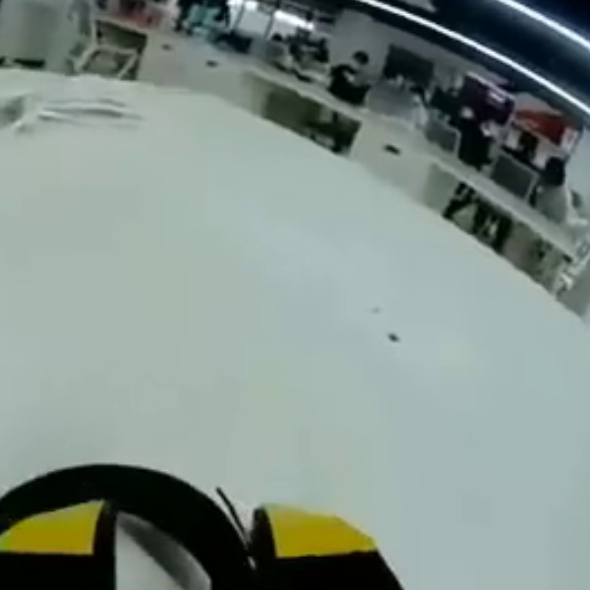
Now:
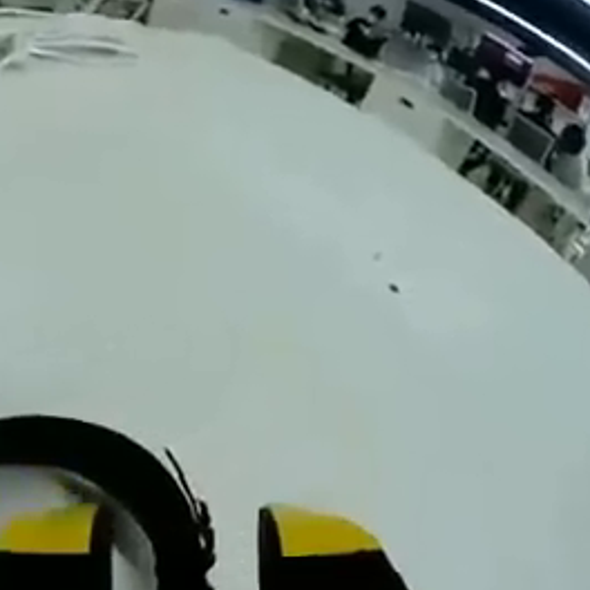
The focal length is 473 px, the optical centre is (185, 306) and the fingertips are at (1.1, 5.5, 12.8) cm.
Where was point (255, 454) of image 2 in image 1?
[287, 489]
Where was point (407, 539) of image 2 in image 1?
[425, 561]
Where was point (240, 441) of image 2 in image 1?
[273, 478]
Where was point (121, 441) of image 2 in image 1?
[180, 485]
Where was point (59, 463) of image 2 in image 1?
[120, 508]
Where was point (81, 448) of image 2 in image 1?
[140, 492]
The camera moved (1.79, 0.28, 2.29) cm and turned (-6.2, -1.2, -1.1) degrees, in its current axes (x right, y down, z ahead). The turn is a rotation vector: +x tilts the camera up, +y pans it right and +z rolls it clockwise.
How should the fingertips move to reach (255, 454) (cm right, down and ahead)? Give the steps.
Same point in image 1: (287, 489)
Lens distortion: too large to triangulate
Estimated depth ≈ 17.1 cm
Right of the camera ≈ 2.6 cm
Down from the camera ≈ 5.6 cm
Offset = (right, down, depth) - fingertips = (2.6, 5.6, 17.1) - (1.1, 5.5, 12.8) = (1.5, 0.1, 4.3) cm
Is that point where the fingertips would close? no
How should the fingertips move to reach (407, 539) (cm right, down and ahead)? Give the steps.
Same point in image 1: (425, 561)
Lens distortion: too large to triangulate
Estimated depth ≈ 15.8 cm
Right of the camera ≈ 8.9 cm
Down from the camera ≈ 9.4 cm
Offset = (right, down, depth) - fingertips = (8.9, 9.4, 15.8) - (1.1, 5.5, 12.8) = (7.8, 3.9, 3.0) cm
Is that point where the fingertips would close? no
